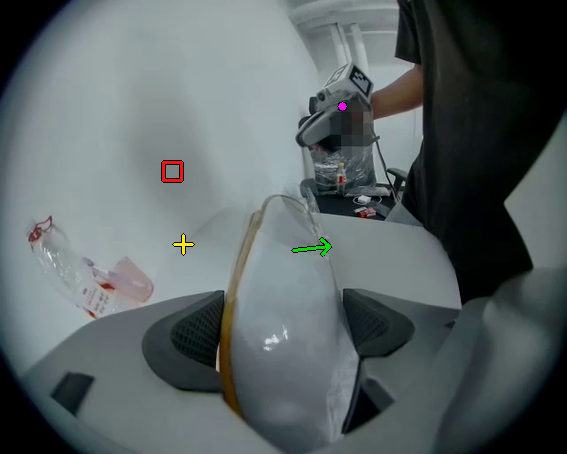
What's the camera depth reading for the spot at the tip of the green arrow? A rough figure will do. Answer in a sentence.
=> I'd estimate 23 centimetres.
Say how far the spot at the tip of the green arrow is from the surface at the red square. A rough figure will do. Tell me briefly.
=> ~42 centimetres
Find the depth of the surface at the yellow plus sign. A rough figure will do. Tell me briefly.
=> Around 34 centimetres.
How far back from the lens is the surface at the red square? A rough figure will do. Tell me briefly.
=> Approximately 28 centimetres.
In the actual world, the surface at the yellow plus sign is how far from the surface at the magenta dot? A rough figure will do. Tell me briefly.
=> Looks like 49 centimetres.
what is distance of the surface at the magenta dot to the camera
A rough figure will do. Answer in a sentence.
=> The depth is 16 centimetres.
